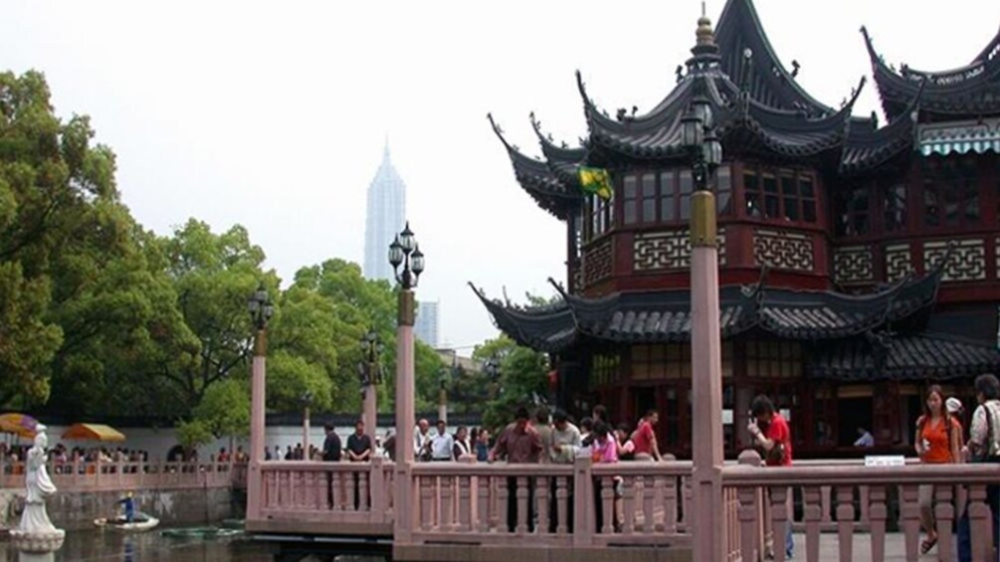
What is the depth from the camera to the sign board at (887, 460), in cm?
1146.9
